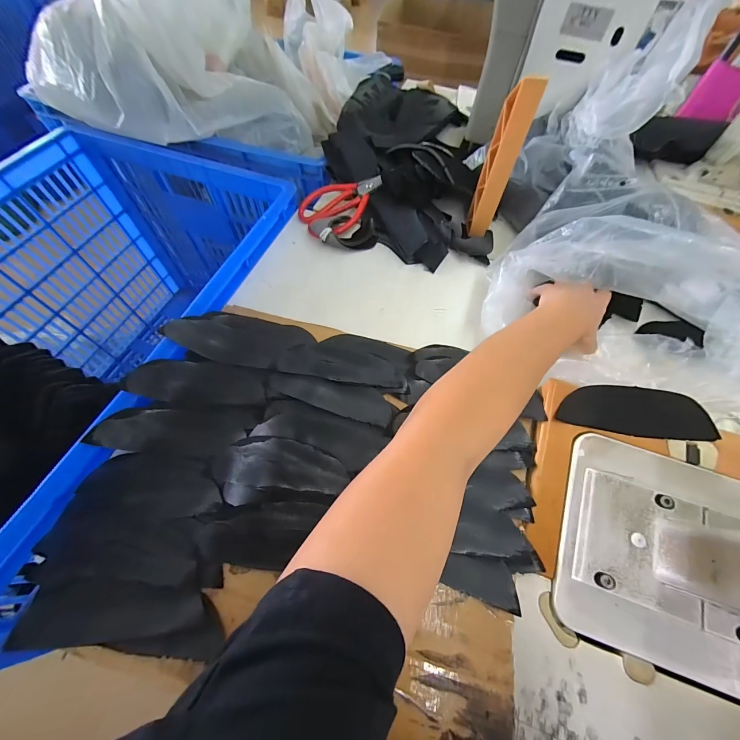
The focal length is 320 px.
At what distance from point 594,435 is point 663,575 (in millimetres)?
124

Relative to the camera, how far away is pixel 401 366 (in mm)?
386

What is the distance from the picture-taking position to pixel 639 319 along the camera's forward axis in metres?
0.426

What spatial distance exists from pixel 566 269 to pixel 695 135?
48.6 centimetres

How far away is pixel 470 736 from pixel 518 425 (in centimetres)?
25.3

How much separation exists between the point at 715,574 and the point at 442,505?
0.236m

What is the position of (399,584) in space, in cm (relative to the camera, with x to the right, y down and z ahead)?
(1.5, 11.2, 16.9)

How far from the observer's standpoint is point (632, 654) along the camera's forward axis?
10.64 inches

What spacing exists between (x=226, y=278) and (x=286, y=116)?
1.247 ft

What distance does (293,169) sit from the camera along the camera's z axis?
1.916ft

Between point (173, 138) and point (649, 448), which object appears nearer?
point (649, 448)

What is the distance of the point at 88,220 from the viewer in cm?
65.4

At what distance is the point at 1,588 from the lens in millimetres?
279

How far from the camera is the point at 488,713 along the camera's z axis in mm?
247

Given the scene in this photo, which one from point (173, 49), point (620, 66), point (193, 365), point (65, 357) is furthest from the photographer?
point (65, 357)

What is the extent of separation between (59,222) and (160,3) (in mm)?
404

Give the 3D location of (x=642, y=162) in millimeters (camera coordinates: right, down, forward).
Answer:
(516, -393, 612)

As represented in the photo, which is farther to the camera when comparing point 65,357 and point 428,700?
point 65,357

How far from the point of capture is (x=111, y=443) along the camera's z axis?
32.5 cm

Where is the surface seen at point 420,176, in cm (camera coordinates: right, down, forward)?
(7.5, -28.5, 47.7)

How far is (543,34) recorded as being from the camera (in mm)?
463

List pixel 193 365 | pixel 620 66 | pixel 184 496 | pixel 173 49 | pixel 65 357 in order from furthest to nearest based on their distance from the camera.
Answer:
pixel 65 357, pixel 173 49, pixel 620 66, pixel 193 365, pixel 184 496
